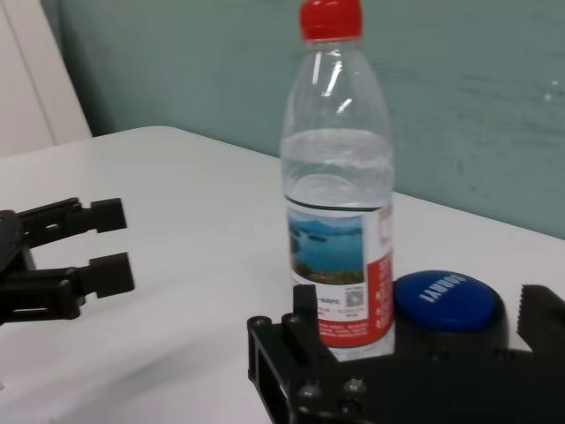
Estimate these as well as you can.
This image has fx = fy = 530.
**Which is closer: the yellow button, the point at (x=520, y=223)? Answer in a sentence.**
There isn't a yellow button in this view.

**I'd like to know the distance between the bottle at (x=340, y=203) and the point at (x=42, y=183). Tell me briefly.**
Around 0.659 m, point to point.

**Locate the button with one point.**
(x=448, y=299)

